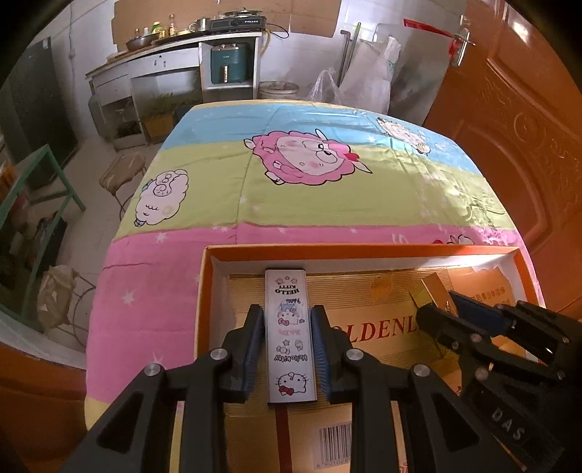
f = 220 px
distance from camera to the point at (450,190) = 22.8cm.
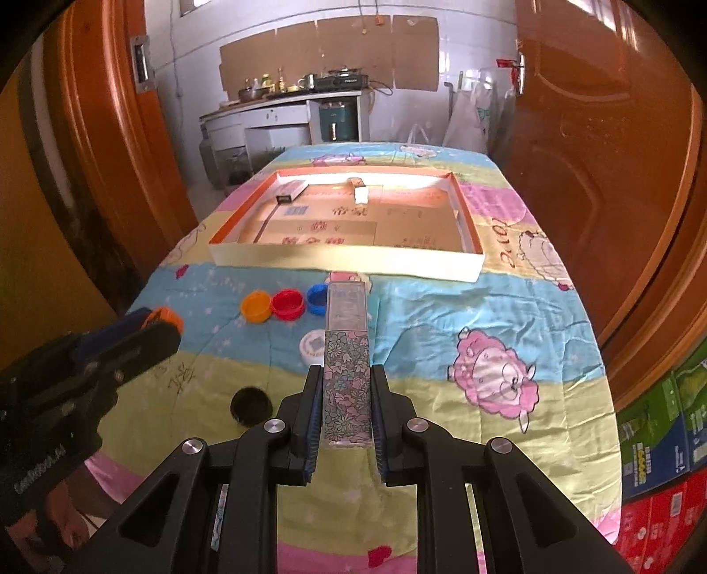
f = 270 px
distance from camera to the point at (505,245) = 29.7cm.
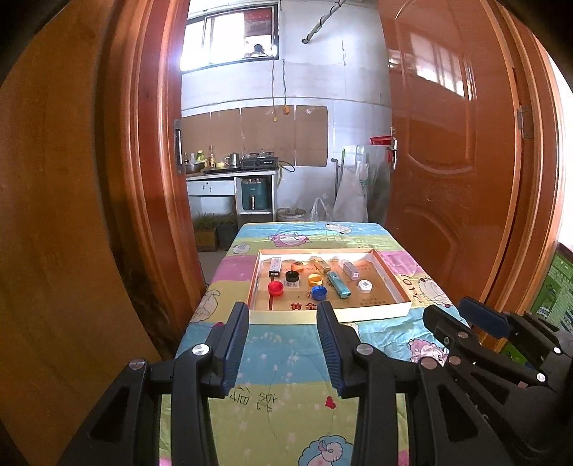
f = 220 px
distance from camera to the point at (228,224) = 200.7cm.
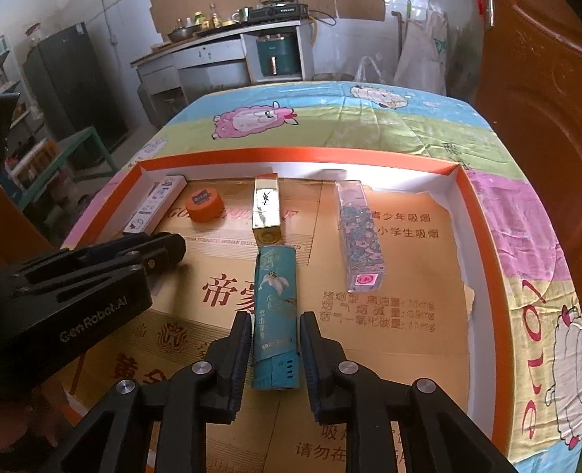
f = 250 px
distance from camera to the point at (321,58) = 148.2cm.
